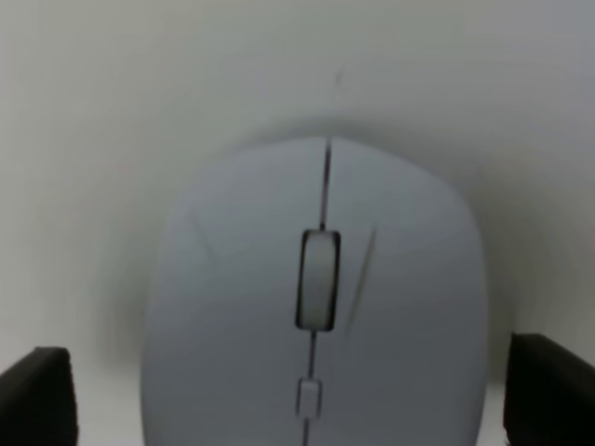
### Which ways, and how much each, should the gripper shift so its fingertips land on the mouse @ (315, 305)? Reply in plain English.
0.005 m to the right, 0.021 m up and 0.011 m back in the hand's frame.

